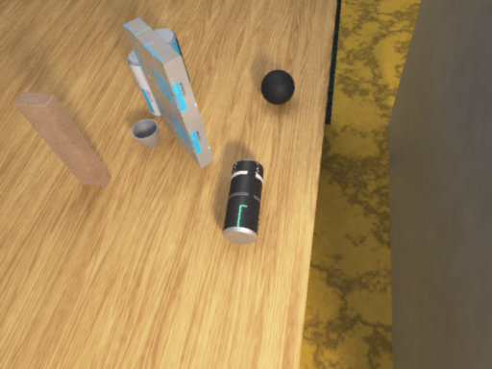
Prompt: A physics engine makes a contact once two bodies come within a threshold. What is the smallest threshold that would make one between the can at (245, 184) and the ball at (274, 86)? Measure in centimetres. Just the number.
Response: 15.8

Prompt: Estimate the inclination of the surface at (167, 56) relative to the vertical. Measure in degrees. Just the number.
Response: 89

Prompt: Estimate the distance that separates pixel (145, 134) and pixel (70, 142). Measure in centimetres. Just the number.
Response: 17.7

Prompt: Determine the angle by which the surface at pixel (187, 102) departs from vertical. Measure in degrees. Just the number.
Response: 0

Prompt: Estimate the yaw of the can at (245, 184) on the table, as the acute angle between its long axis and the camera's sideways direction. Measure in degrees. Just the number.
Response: 84

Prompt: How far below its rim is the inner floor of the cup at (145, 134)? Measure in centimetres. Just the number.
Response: 3.2

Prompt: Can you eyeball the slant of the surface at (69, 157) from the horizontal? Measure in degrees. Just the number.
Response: 90

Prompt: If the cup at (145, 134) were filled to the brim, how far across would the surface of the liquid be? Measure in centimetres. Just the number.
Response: 4.8

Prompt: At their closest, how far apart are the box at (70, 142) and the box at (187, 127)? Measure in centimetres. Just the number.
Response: 14.0

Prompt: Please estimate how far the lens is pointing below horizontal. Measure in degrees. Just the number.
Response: 55

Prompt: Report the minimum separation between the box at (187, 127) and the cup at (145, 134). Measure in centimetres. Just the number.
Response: 1.6

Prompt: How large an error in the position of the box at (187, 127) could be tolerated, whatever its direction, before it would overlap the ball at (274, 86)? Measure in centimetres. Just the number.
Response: 15.4

